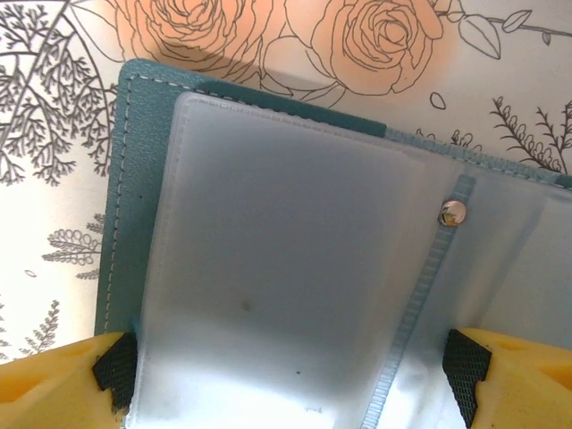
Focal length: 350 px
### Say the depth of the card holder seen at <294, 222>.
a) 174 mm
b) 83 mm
b) 83 mm

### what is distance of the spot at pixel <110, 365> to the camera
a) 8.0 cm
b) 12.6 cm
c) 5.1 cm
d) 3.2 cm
a) 8.0 cm

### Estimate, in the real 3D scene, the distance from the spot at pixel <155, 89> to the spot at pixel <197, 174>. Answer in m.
0.021 m

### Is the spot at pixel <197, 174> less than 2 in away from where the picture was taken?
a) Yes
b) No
b) No

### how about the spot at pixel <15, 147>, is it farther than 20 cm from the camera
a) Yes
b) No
b) No

